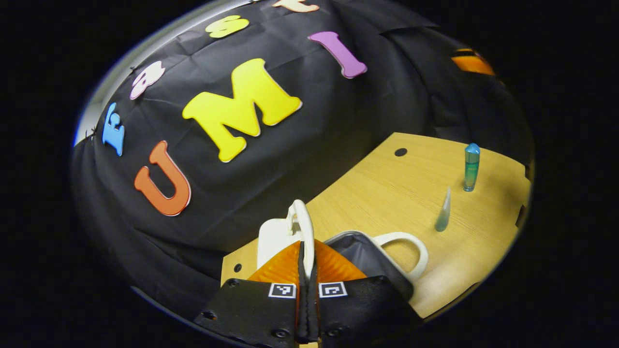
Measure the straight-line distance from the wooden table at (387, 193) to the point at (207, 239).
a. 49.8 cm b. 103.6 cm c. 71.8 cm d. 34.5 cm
c.
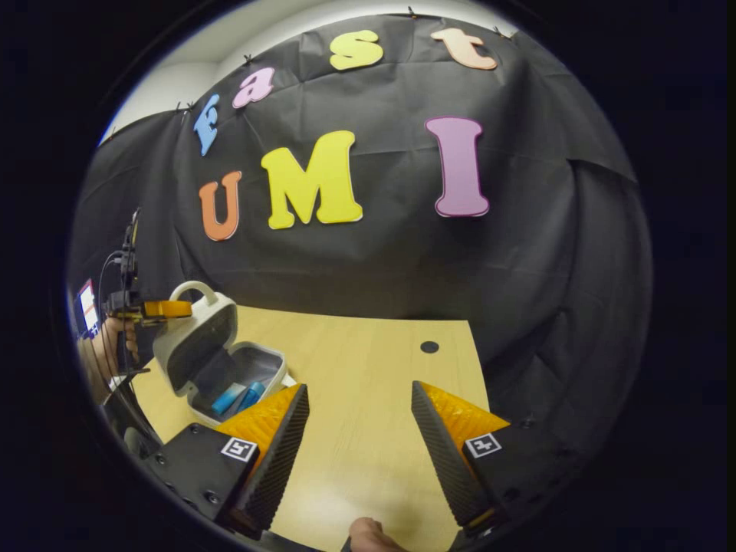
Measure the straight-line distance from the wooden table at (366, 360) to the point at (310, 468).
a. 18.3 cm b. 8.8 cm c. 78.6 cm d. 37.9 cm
d.
